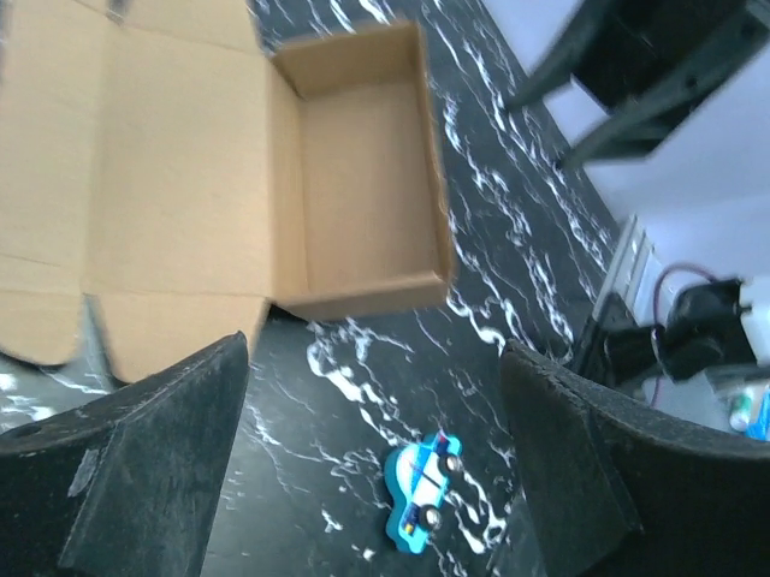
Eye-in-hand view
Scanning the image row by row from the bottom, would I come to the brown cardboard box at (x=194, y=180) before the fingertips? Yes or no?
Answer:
No
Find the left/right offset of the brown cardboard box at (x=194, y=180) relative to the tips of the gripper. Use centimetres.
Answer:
Left by 10.6 centimeters
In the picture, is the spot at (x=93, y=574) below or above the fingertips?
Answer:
Below
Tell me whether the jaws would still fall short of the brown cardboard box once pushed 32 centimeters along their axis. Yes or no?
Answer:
No
